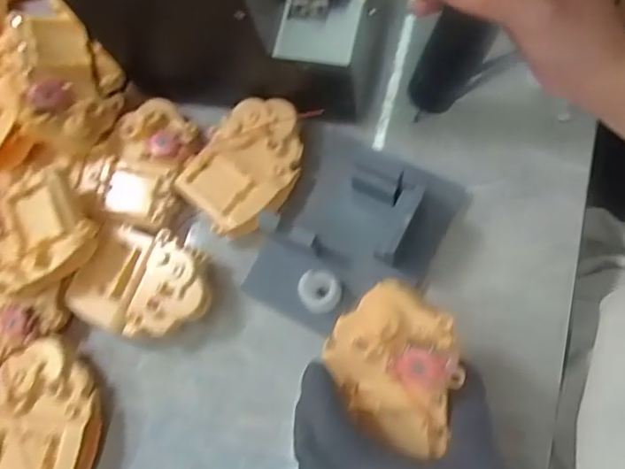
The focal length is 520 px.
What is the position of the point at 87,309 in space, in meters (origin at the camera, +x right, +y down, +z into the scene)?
(-0.156, 0.052, 0.363)

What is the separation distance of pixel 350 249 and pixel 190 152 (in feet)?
0.46

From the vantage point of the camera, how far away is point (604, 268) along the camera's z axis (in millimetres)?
397

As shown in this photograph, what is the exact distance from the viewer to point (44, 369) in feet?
1.16

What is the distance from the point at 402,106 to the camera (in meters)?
0.40

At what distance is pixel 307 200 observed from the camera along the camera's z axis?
0.38 m

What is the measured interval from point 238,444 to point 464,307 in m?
0.18

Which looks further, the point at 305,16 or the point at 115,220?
the point at 115,220

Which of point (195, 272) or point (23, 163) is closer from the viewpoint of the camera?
point (195, 272)

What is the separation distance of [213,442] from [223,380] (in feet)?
0.13

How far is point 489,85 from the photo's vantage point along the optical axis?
38.9cm

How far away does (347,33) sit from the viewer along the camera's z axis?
1.097ft

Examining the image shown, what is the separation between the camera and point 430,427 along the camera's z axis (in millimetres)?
266

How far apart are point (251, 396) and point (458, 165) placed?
0.725 feet

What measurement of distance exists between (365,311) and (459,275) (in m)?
0.11

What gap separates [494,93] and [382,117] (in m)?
0.08

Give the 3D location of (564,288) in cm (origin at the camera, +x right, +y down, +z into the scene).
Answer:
(16.8, 3.6, 34.8)

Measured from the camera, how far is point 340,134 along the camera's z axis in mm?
391

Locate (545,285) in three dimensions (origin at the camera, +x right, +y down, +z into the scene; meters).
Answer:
(0.156, 0.034, 0.350)

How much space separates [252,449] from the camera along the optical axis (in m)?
0.35
